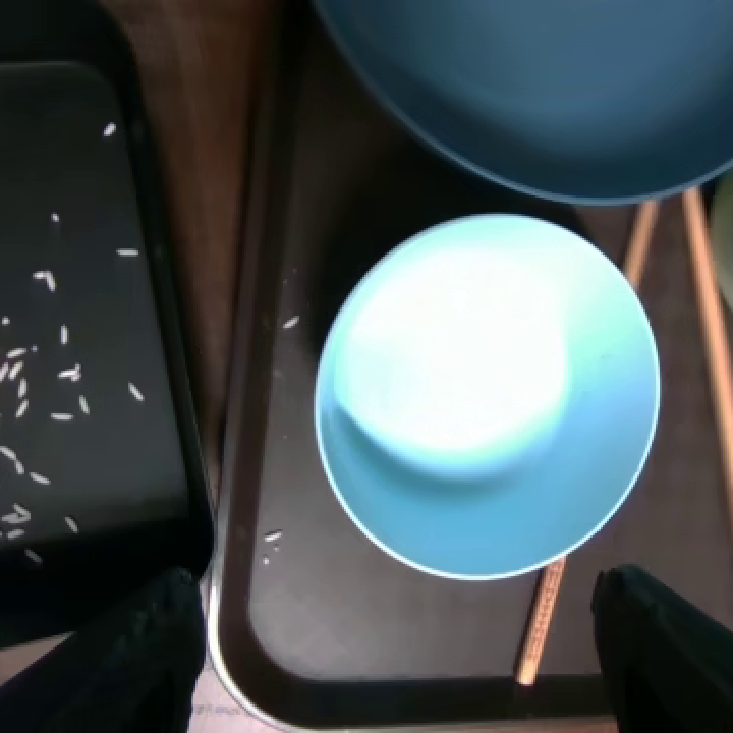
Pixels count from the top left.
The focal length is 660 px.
Q: Forward distance along the gripper's pointing direction, fingertips to the dark blue bowl at column 595, row 100? Use inches. Just the number.
A: 8.0
Q: In the end effector frame, what up/down move lines me up with the dark blue bowl at column 595, row 100? Use inches. Just the number. Count down as positive.
A: -2.1
Q: How far to go forward till I'm level with the light blue bowl at column 485, row 406? Use inches. Just the number.
A: 6.2
